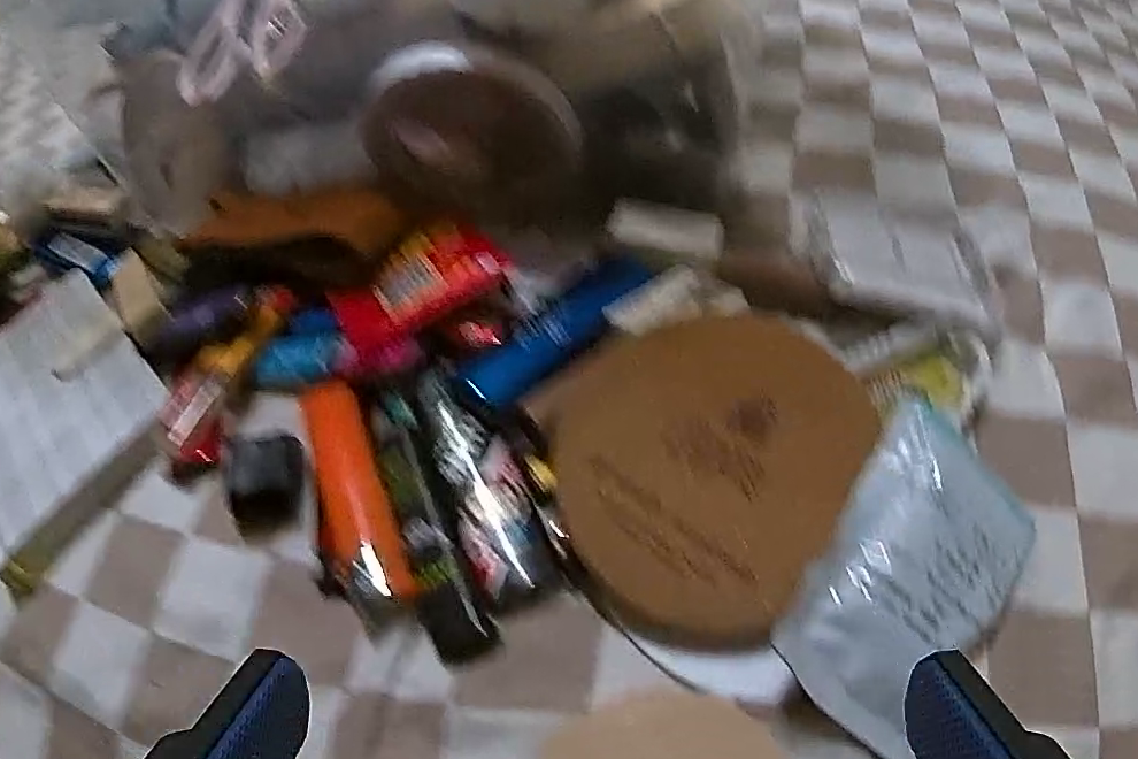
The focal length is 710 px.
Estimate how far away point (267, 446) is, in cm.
21.1
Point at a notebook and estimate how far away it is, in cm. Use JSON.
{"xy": [51, 447], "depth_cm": 21.7}
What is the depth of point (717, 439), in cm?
19.4
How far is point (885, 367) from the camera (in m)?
0.223
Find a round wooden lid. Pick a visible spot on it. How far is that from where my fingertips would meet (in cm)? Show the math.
Where the fingertips would meet: at (616, 647), depth ~ 12.9 cm
Round wooden lid: at (708, 453), depth ~ 19.3 cm
Ahead = object depth - fingertip depth = 19.3 - 12.9 = 6.4 cm
Right of the fingertips ~ 2.6 cm
Down from the fingertips ~ -3.6 cm
Total distance = sqrt(ahead**2 + right**2 + down**2) = sqrt(6.4**2 + 2.6**2 + (-3.6)**2) = 7.8 cm
